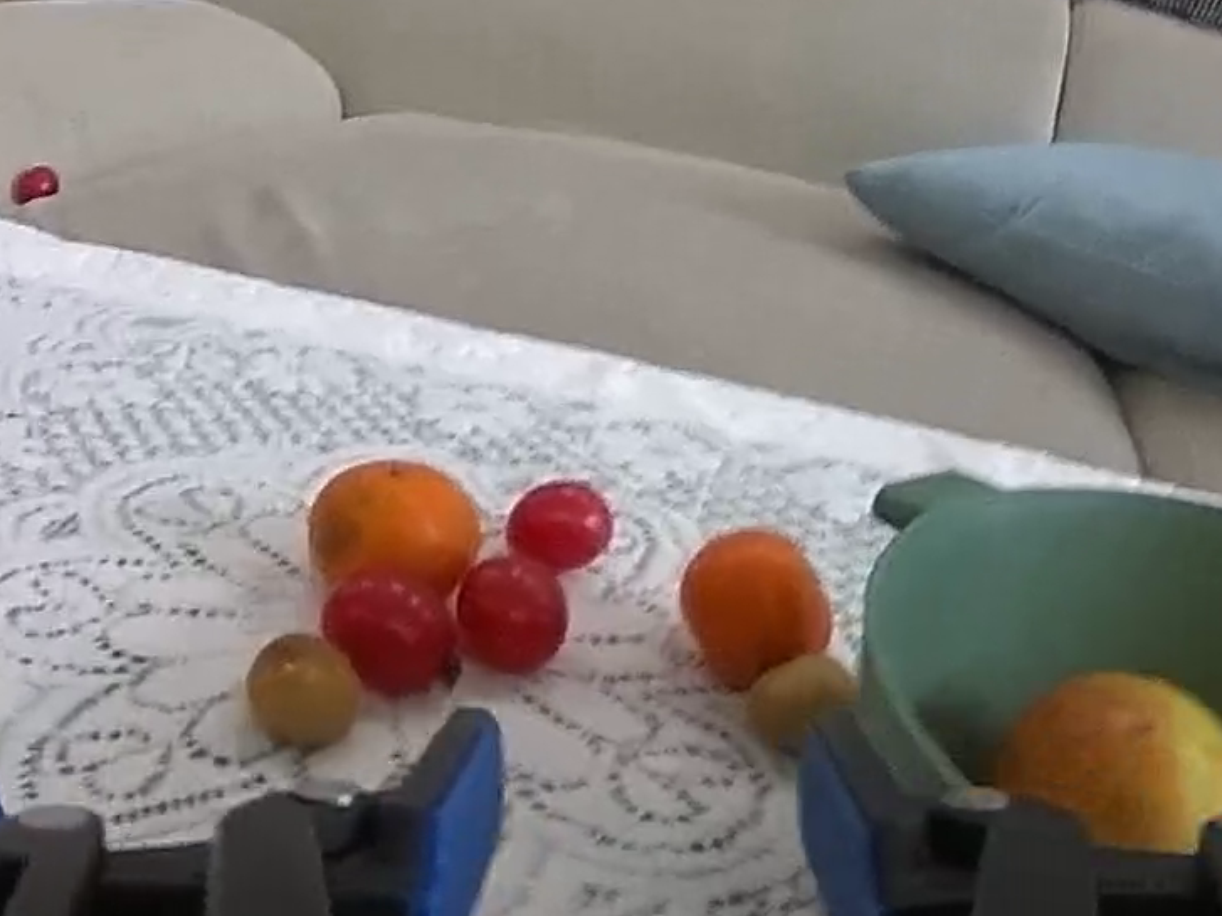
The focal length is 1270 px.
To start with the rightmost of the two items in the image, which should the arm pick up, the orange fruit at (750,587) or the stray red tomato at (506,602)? the orange fruit
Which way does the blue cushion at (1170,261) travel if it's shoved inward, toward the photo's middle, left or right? left
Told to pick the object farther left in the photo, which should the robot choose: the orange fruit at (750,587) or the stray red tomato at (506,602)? the stray red tomato
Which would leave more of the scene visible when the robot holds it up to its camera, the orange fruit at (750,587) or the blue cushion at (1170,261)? the orange fruit
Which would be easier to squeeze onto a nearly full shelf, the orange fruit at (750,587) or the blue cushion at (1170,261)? the orange fruit
